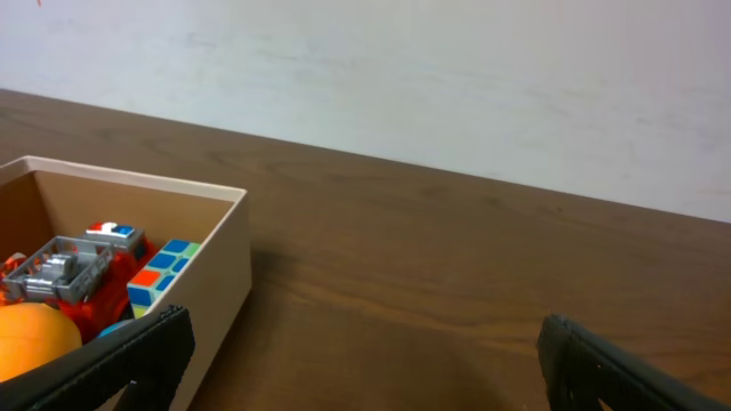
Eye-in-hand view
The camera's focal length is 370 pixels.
estimated depth of the box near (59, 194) ... 0.30 m
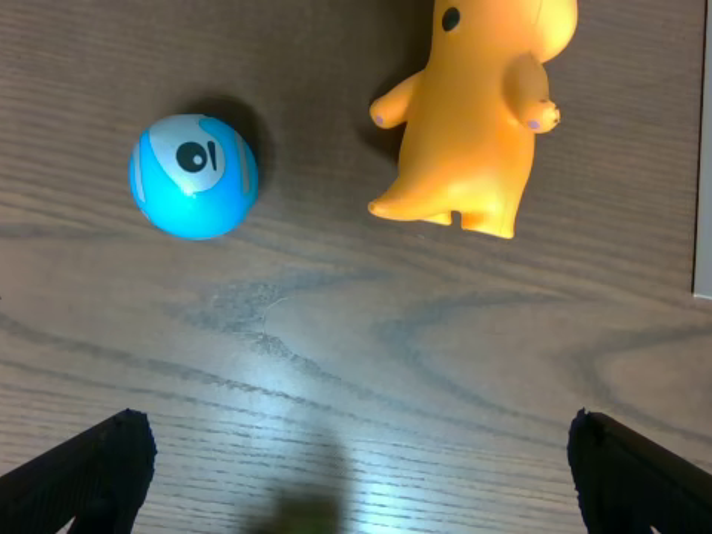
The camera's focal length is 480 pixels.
estimated depth of the blue ball ... 0.20 m
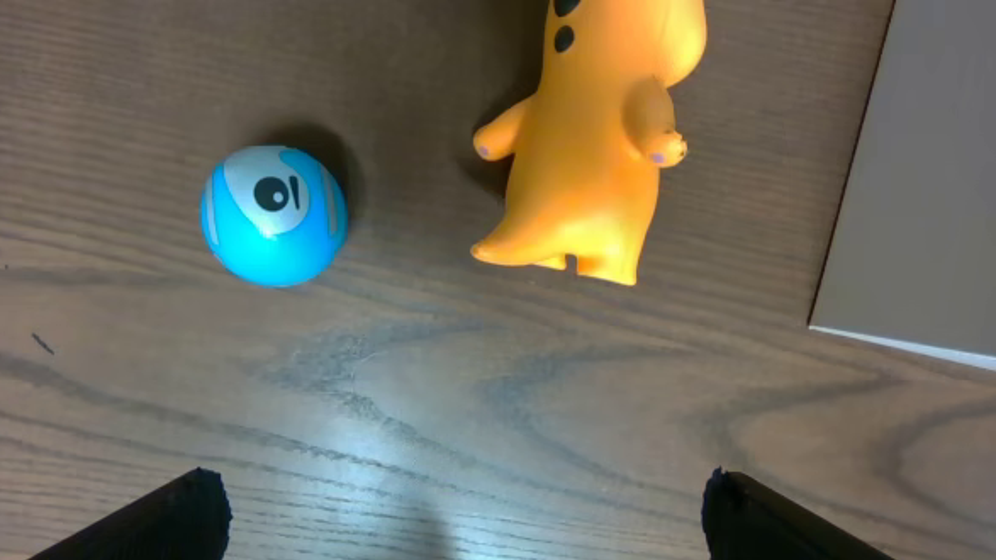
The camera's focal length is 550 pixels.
estimated depth of the blue ball ... 0.21 m
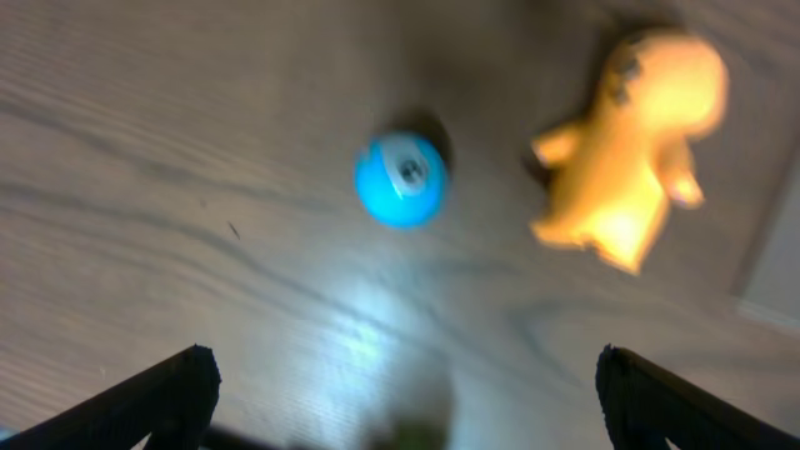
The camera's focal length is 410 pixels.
estimated depth of the blue ball ... 0.24 m
